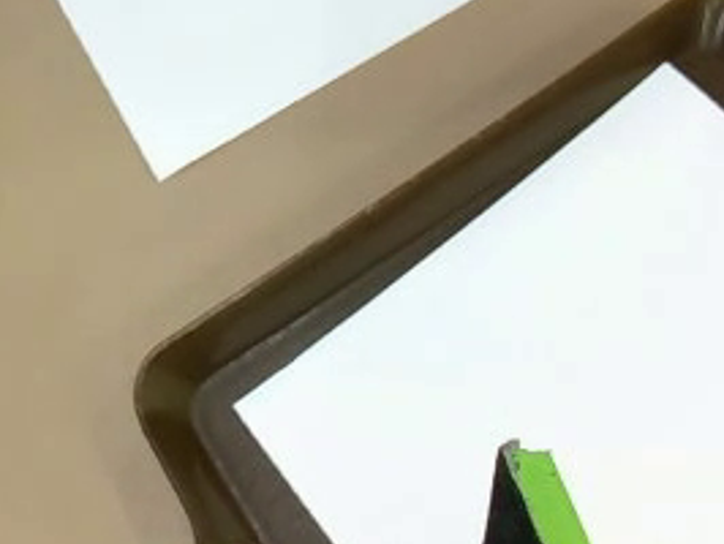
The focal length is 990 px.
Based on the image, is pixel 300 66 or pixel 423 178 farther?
pixel 300 66

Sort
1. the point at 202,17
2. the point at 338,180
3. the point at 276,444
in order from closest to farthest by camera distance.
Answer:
the point at 276,444 < the point at 338,180 < the point at 202,17

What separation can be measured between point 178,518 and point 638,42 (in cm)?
34.2

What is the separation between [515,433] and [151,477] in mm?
181

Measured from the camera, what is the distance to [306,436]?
473 millimetres

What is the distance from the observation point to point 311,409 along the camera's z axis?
0.478 m

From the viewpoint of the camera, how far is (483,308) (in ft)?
1.594

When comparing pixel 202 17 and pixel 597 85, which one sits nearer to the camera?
pixel 597 85

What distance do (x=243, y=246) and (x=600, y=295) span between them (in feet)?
0.616

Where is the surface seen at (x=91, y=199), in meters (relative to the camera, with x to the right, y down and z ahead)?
(-0.154, -0.040, 0.545)

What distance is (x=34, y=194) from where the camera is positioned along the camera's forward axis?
21.72 inches

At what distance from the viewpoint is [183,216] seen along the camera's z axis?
53.3 cm

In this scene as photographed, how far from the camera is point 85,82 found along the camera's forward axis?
1.889ft

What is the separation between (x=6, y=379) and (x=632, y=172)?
1.152 ft

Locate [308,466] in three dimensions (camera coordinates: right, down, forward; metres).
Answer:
(-0.024, 0.094, 0.469)

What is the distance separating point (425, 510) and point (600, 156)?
201 mm

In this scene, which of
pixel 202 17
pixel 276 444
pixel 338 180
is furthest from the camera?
pixel 202 17

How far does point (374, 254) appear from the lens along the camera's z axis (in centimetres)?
49.6

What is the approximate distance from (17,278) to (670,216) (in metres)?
0.356

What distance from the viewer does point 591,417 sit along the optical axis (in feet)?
1.504

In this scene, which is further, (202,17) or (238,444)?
(202,17)

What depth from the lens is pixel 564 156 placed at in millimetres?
509

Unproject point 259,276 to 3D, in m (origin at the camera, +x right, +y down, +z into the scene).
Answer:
(-0.053, 0.002, 0.514)
